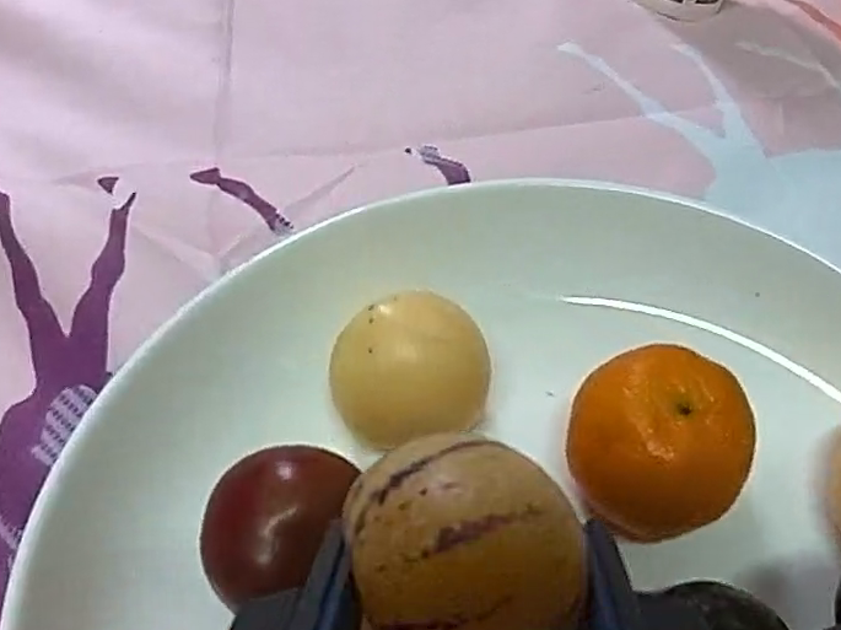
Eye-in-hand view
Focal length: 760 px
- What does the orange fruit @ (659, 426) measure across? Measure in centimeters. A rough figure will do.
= 4
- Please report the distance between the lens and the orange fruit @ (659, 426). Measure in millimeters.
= 159
